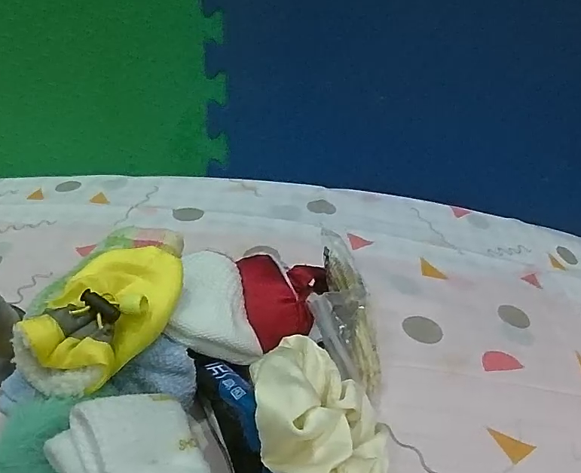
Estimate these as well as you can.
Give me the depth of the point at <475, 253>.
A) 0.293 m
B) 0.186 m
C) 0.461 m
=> C
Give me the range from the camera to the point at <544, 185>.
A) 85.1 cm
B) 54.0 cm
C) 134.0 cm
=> B
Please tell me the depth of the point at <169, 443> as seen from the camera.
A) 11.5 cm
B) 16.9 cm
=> B
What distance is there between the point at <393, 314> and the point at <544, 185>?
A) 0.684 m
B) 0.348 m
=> B
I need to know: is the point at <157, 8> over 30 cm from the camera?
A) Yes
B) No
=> A
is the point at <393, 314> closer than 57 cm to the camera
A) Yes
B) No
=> A
